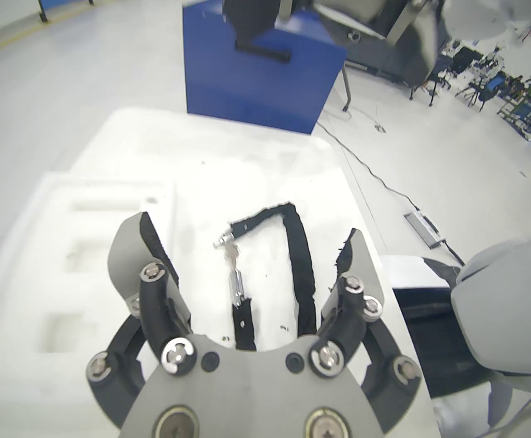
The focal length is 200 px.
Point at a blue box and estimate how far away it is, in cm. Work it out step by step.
Pixel: (257, 75)
Edge pixels: (183, 50), (336, 77)
Size in the image = √((336 − 183)² + (77 − 50)²) = 155 px
True size ≈ 40.4 cm
Distance = focal length × true size ÷ size in the image = 200 × 40.4 ÷ 155 = 52.1 cm
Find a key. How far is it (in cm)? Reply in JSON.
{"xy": [231, 252], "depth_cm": 32.4}
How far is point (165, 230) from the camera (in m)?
0.28
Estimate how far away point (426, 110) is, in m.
3.05
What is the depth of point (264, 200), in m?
0.41
